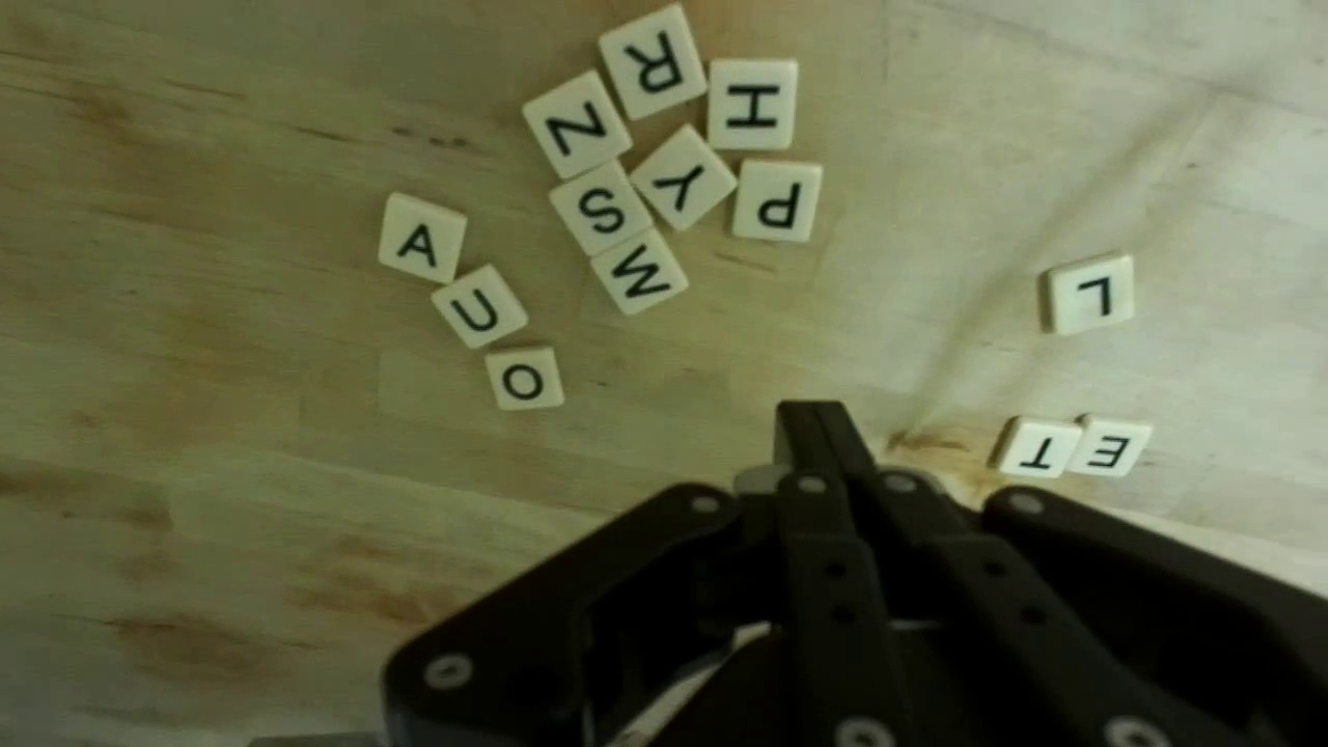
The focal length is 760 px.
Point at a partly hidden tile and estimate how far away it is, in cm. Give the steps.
Location: (685, 180)
Endpoints: (654, 206), (714, 152)
Span in the image = sqrt((714 - 654)^2 + (206 - 152)^2) = 81 px
Physical span: about 1.9 cm
Distance from the camera = focal length * physical span / span in the image = 760 * 1.9 / 81 = 17.8 cm
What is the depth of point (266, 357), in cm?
21.3
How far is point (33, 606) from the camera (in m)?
0.279
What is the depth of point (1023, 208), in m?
0.183
